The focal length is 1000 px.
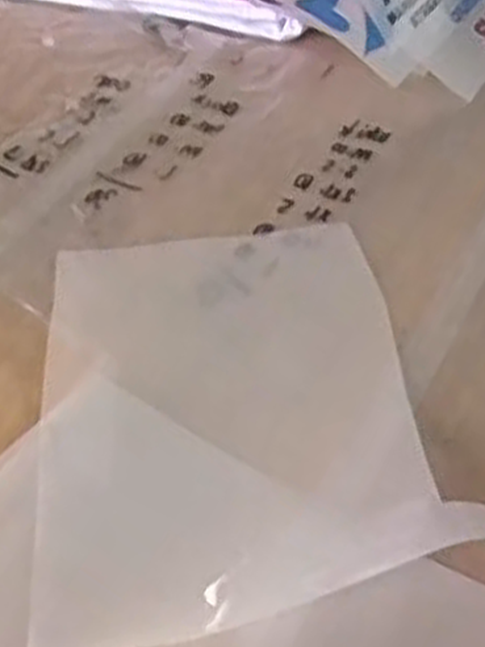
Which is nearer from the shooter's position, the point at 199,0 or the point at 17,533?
the point at 17,533

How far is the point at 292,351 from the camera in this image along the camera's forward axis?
394 millimetres

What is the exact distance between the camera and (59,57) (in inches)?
23.02

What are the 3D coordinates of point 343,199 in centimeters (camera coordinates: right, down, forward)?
(4.7, -5.8, 46.2)

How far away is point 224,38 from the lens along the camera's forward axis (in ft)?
1.909

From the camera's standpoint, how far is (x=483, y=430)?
1.150ft

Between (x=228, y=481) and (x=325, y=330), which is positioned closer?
(x=228, y=481)

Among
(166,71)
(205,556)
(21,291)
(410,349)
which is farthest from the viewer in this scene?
(166,71)

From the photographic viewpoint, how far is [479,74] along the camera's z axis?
52.1cm

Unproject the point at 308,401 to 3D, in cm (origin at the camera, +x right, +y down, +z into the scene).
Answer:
(2.4, 2.9, 37.5)

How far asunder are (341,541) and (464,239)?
0.560 ft

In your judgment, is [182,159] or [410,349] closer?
[410,349]

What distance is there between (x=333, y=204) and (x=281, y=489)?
0.163m

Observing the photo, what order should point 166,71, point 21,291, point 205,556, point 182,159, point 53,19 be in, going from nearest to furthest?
point 205,556 → point 21,291 → point 182,159 → point 166,71 → point 53,19

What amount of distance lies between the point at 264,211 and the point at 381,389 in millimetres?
126

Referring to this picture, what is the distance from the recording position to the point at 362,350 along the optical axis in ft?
1.276

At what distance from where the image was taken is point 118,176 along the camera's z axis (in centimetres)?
49.0

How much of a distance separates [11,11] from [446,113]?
11.94 inches

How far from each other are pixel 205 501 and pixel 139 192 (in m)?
0.187

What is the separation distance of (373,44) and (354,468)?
24.6 centimetres

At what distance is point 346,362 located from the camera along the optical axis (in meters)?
0.386

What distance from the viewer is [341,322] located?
40.2cm

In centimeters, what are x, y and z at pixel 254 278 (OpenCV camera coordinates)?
(0.5, -1.9, 42.5)
